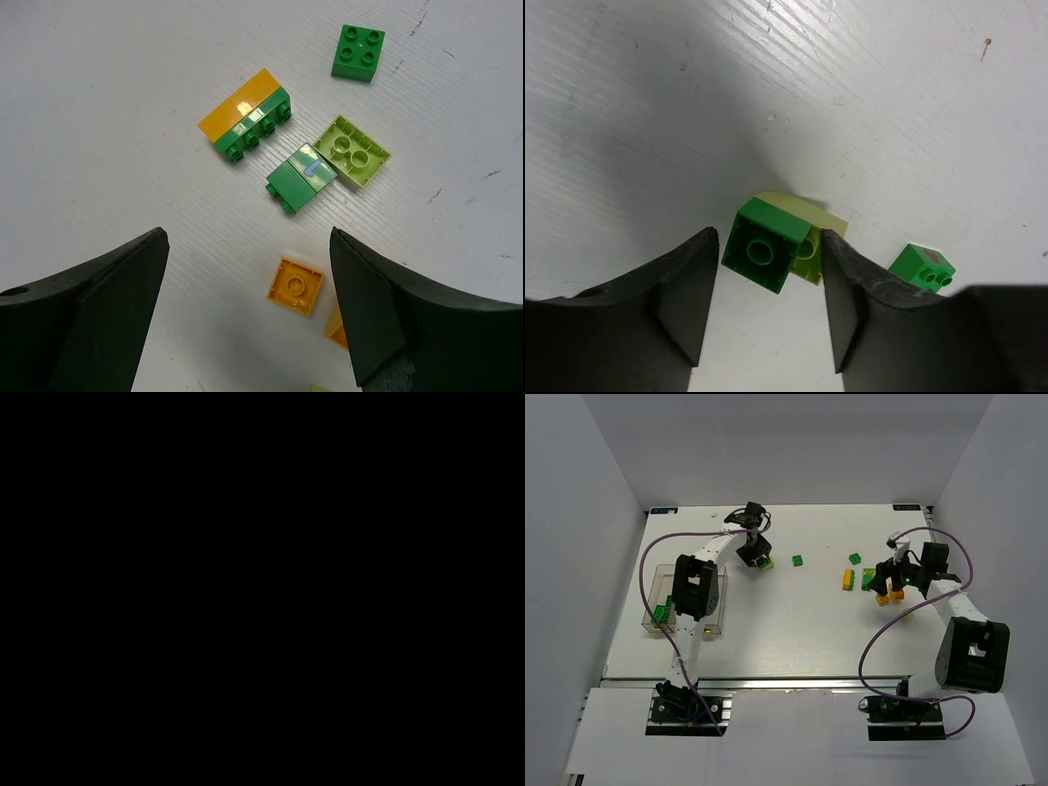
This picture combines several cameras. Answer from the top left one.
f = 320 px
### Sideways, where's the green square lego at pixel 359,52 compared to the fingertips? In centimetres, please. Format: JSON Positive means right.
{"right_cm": 7.8}

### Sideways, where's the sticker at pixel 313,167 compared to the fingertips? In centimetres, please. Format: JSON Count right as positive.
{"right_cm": 4.1}

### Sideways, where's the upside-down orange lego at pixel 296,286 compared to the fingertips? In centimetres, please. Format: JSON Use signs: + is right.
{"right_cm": 3.1}

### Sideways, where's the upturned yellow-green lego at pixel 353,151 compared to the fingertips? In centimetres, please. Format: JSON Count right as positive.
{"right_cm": 7.1}

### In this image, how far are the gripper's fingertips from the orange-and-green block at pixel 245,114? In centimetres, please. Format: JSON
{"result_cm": 11.1}

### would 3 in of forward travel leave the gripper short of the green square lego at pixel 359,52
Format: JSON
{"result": true}

